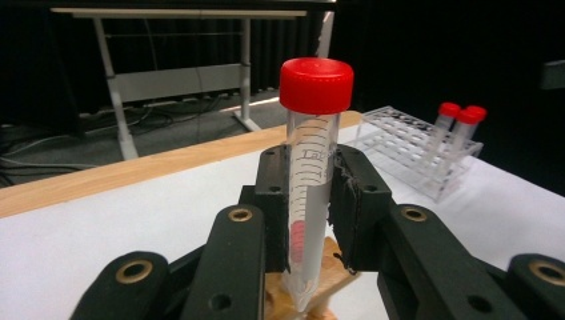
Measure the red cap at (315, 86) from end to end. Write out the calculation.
Actual span: about 1.8 cm
Edges: (280, 86), (352, 86)
Span in pixels = 352 - 280 = 72 px
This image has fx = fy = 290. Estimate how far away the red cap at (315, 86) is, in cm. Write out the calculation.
Distance = focal length * actual span / span in pixels = 290 * 1.8 / 72 = 7.2 cm
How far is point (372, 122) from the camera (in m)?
0.449
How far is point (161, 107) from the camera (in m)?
2.098
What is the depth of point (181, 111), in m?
2.071
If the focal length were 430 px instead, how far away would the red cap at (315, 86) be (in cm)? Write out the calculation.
Distance = focal length * actual span / span in pixels = 430 * 1.8 / 72 = 10.8 cm
